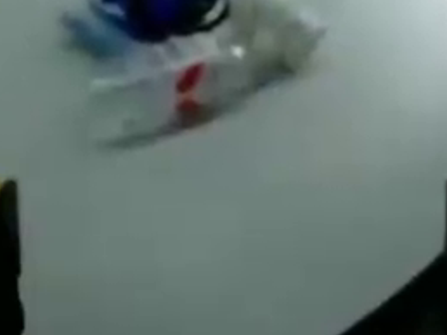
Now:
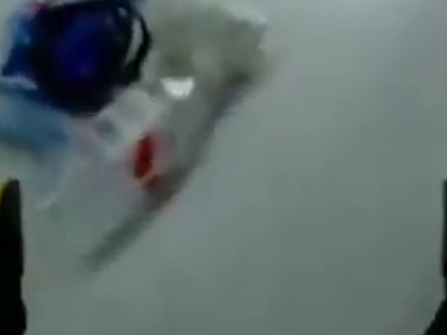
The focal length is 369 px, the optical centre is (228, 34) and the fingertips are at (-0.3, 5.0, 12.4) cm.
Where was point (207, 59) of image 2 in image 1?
[264, 42]
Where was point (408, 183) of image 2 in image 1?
[413, 190]
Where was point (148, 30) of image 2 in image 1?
[228, 6]
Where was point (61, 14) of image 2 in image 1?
out of view
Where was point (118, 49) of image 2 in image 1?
[200, 10]
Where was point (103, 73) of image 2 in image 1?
[180, 22]
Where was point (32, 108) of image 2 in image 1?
[115, 28]
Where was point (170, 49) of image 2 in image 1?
[240, 26]
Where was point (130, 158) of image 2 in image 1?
[181, 73]
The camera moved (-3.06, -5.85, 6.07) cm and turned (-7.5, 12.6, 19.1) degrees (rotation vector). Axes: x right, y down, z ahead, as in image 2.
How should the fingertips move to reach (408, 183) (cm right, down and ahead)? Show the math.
In image 1: (413, 190)
Lens distortion: too large to triangulate
Estimated depth ≈ 24.0 cm
Right of the camera ≈ 13.7 cm
Down from the camera ≈ 11.3 cm
Offset = (right, down, depth) - fingertips = (13.7, 11.3, 24.0) - (-0.3, 5.0, 12.4) = (14.0, 6.3, 11.6) cm
If I closed now, would that point be between the fingertips? no
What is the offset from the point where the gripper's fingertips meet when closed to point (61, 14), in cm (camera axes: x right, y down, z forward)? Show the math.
In image 1: out of view, so can't triangulate
Estimated depth ≈ 29.9 cm
Right of the camera ≈ -14.6 cm
Down from the camera ≈ -1.7 cm
Offset = (right, down, depth) - fingertips = (-14.6, -1.7, 29.9) - (-0.3, 5.0, 12.4) = (-14.3, -6.7, 17.5) cm
If I closed now, would that point be between the fingertips? no
